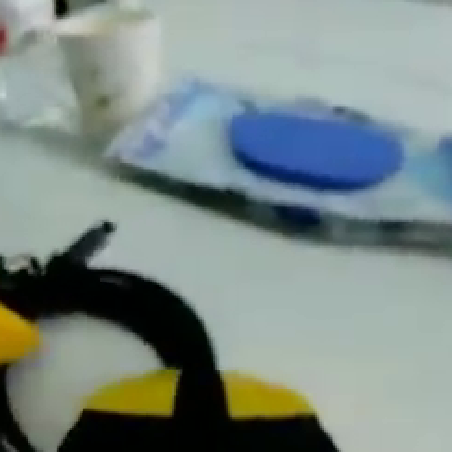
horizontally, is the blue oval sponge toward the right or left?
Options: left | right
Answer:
right
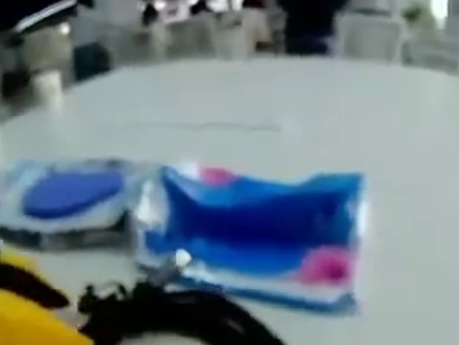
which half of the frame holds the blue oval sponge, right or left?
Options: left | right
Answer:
left
